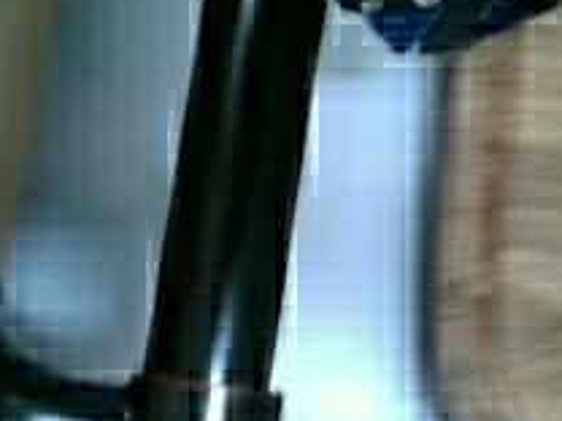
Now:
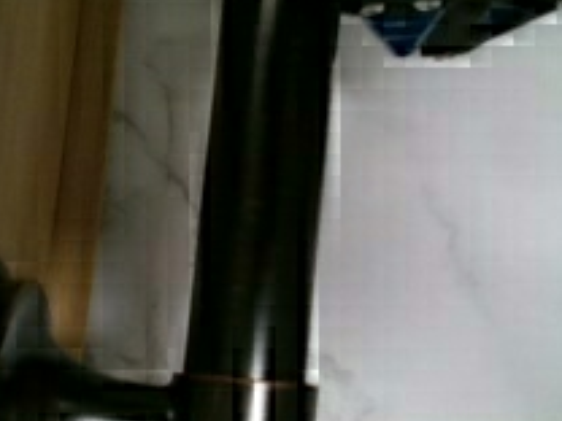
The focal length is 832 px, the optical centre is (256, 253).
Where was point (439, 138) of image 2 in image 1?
[157, 103]
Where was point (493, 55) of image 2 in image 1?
hidden
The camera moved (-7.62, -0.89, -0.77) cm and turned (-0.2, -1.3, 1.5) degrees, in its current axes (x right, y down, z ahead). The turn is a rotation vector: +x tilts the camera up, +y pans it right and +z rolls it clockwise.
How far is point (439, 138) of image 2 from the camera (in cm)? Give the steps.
Match in image 1: (157, 103)
Lens distortion: small
With the camera's turn undone = (157, 103) rotated by (0.2, 1.3, -1.5) degrees = (172, 103)
Disparity in x = 172 - 439 = -267 px
Pixels from centre = 172 - 256 = -84 px
Depth = (focal length * move right - pixels from centre * move ahead) / disparity = (832 * (-7.62) - (-84) * (-0.77)) / (-267) = (-6339.84 - 64.68) / (-267) = -6404.52 / (-267) = 24.0 cm
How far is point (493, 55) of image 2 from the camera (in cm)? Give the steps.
Match in image 1: hidden, so can't triangulate
Depth by eye ≈ 24.4 cm
